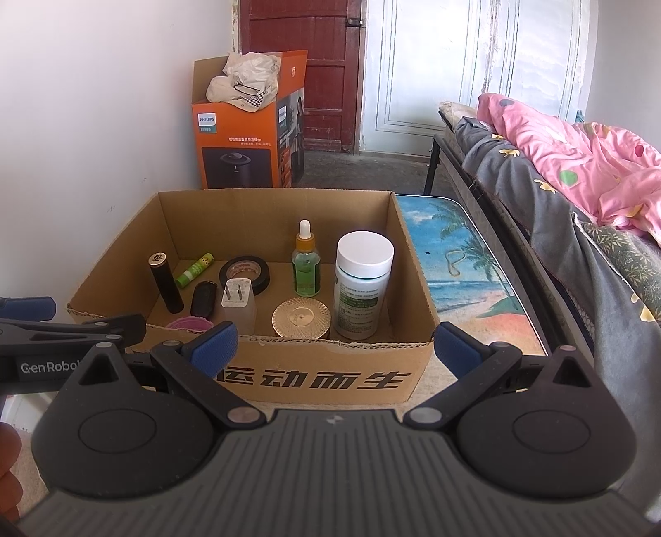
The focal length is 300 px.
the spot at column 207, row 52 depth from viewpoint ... 1.36 meters
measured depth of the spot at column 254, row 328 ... 0.34 meters
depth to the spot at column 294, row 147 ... 1.55 meters
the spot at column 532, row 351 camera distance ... 0.31 meters
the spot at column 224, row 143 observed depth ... 1.31 meters
